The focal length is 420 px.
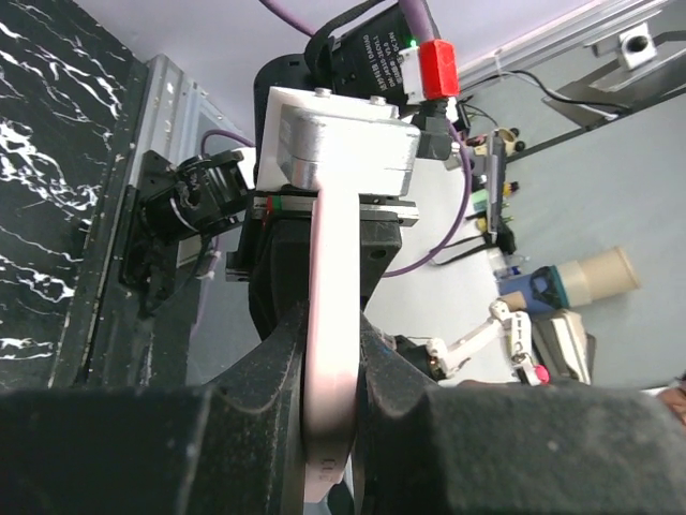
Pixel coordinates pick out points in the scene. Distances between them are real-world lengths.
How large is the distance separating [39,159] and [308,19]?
402 mm

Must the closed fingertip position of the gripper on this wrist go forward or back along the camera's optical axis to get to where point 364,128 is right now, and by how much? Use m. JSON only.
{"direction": "back", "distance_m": 0.020}

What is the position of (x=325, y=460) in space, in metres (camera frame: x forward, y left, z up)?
(0.094, 0.002, -0.045)

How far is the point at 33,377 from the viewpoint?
361 millimetres

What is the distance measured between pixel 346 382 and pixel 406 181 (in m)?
0.078

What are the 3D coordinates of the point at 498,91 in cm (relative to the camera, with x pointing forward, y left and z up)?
(308.4, -121.3, 125.1)

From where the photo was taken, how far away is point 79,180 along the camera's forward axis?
1.503ft

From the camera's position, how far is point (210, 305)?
580 millimetres

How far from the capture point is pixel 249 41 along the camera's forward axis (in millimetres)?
631

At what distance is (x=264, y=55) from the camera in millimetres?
655

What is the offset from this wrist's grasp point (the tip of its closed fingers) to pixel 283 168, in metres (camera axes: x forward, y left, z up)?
(-0.003, 0.016, 0.050)

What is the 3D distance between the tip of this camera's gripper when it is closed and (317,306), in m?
0.051

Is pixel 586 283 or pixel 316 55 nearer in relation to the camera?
pixel 316 55

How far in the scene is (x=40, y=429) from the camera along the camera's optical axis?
0.032m

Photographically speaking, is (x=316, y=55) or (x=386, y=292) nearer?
(x=316, y=55)

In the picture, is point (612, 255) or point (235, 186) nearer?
point (235, 186)

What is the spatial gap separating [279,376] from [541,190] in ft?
9.655

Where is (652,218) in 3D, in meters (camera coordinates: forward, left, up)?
(2.306, -1.764, 0.237)

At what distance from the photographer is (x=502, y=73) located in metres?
0.672

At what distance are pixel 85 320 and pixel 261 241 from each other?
1.037ft

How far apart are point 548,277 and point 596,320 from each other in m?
0.374

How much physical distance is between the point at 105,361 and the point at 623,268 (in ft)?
7.622

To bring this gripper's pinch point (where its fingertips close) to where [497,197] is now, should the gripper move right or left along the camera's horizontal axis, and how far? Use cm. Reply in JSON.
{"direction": "right", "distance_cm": 28.0}

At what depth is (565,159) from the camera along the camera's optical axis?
2672 millimetres

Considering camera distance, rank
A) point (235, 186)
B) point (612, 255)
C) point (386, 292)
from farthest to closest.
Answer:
point (386, 292), point (612, 255), point (235, 186)

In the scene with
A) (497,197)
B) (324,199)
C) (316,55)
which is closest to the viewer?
(324,199)

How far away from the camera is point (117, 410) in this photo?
33mm
